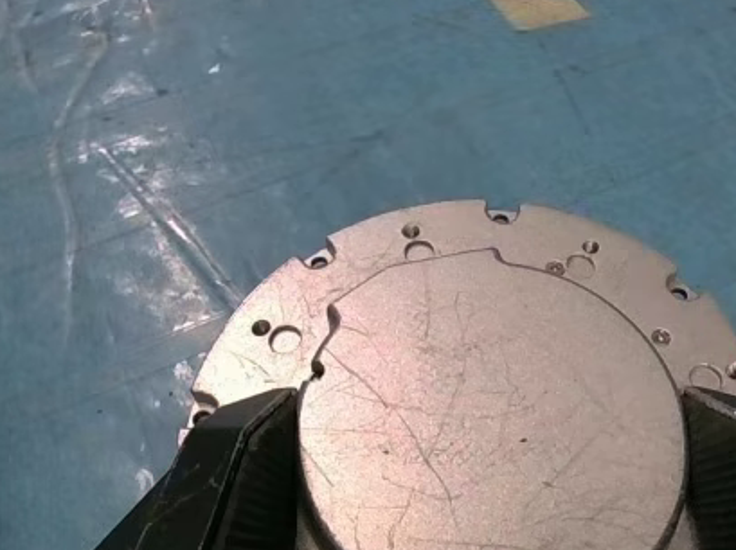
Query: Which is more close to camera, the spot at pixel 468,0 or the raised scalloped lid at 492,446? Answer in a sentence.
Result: It's the raised scalloped lid at 492,446.
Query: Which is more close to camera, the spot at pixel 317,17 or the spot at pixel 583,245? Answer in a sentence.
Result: It's the spot at pixel 583,245.
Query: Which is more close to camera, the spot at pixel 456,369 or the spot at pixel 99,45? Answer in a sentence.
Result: It's the spot at pixel 456,369.
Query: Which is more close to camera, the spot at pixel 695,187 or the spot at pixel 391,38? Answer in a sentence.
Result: It's the spot at pixel 695,187.
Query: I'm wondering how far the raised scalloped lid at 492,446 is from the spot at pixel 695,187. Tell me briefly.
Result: 112 mm
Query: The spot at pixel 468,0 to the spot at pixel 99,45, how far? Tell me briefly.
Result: Estimated: 110 mm.
